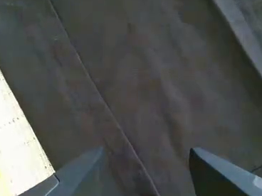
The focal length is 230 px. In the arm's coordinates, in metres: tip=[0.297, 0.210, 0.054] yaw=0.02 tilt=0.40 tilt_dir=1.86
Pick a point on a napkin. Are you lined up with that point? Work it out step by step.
Napkin: pixel (105, 81)
Where the gripper would land: (150, 143)
Gap right in the picture: about -0.034 m
Gap up in the picture: about 0.048 m
Picture right, in the arm's axes = (cos(yaw), sin(yaw)) = (cos(0.02), sin(0.02)) = (1.000, 0.020)
Picture up, in the arm's axes = (-sin(yaw), cos(yaw)) = (-0.020, 1.000)
Move = gap right * picture right + gap up * picture up = -0.034 * (1.000, 0.020) + 0.048 * (-0.020, 1.000) = (-0.035, 0.047) m
Goal = tip + move = (0.297, 0.210) + (-0.035, 0.047) = (0.262, 0.257) m
Length of the move = sqrt((-0.035)^2 + 0.047^2) = 0.059 m
Lined up (within 0.02 m)? 0.059 >= 0.02, so no
